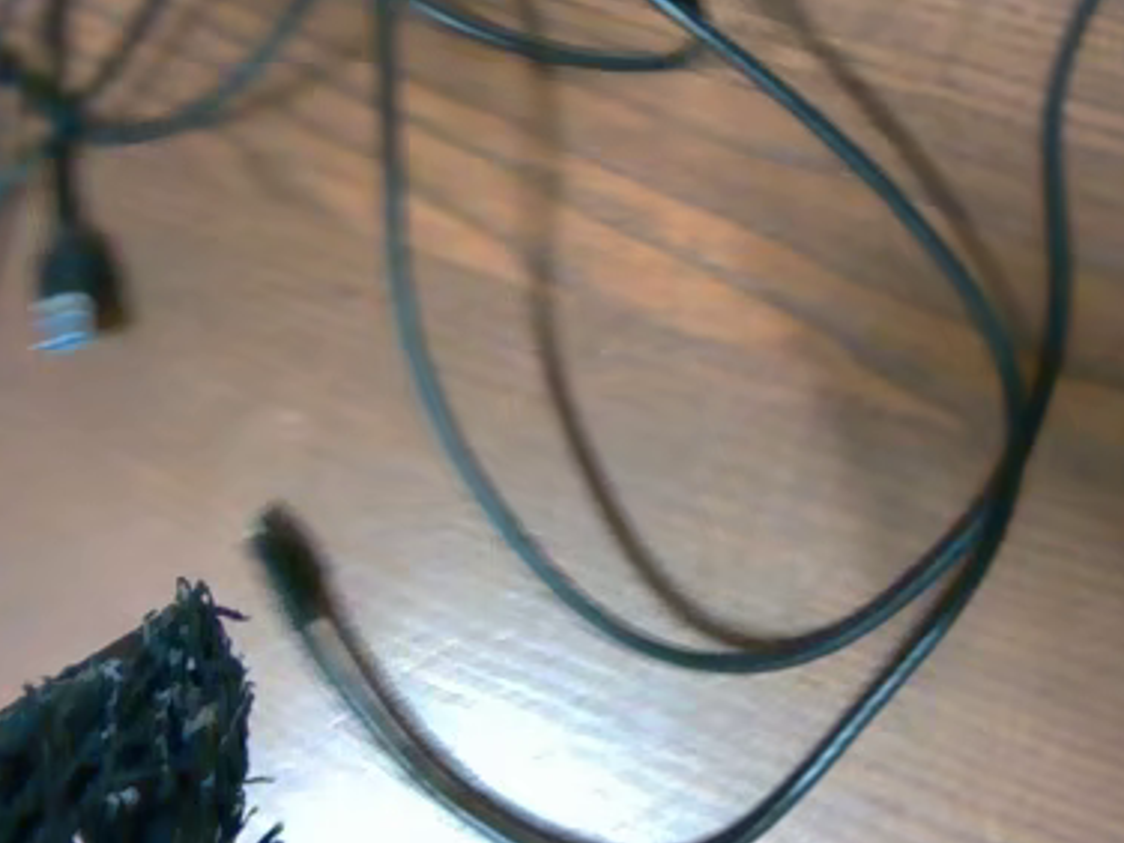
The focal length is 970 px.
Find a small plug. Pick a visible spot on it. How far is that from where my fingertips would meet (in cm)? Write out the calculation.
Where the fingertips would meet: at (686, 665), depth: about 9.5 cm
Small plug: at (82, 303), depth: about 26.1 cm
Forward = object depth - fingertip depth = 26.1 - 9.5 = 16.6 cm
Right of the fingertips: about -16.4 cm
Down from the fingertips: about -3.6 cm
Total distance = sqrt(forward^2 + right^2 + down^2) = sqrt(16.6^2 + (-16.4)^2 + (-3.6)^2) = 23.6 cm
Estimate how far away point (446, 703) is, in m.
0.225
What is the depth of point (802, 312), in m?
0.238
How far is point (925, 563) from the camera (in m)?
0.218
